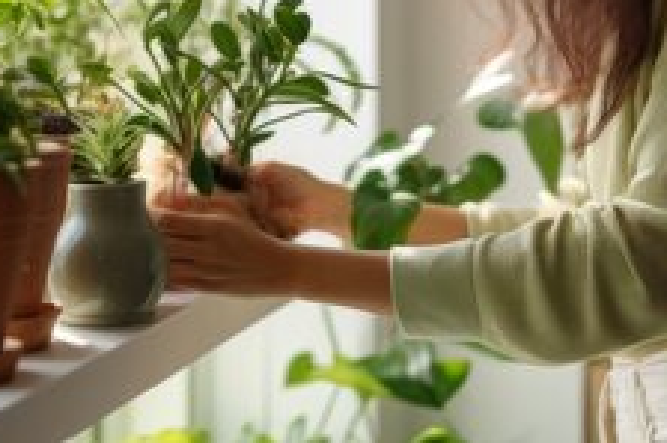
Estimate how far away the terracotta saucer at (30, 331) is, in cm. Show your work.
Endpoints: (7, 327), (54, 327)
True size ~ 3.5 cm
Size in pixels = 54 - 7 = 47 px
Focal length ~ 1960 px
Depth = focal length * true size / size in pixels = 1960 * 3.5 / 47 = 146.0 cm
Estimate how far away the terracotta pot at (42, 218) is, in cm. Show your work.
Endpoints: (52, 140), (30, 315)
True size ~ 13.1 cm
Size in pixels = sqrt((52 - 30)**2 + (315 - 140)**2) = 176 px
Depth = focal length * true size / size in pixels = 1960 * 13.1 / 176 = 145.9 cm
